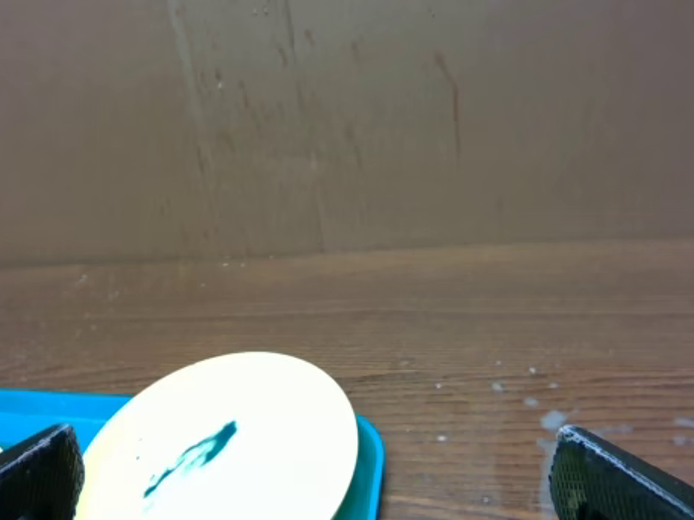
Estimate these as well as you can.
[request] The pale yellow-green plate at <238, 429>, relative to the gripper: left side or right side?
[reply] Left
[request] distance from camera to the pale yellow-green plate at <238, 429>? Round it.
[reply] Roughly 14 inches
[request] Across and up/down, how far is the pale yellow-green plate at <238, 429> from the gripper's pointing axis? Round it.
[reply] 2 inches left, 7 inches down
